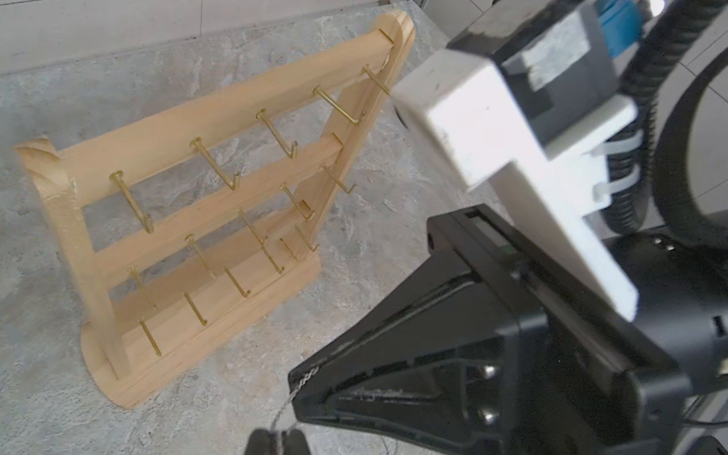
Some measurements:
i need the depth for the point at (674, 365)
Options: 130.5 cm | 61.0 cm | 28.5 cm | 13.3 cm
13.3 cm
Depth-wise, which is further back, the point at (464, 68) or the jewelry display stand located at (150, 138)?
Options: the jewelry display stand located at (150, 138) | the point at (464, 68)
the jewelry display stand located at (150, 138)
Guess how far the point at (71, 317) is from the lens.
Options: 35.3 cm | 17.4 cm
35.3 cm
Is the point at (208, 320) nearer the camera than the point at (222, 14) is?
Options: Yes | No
Yes
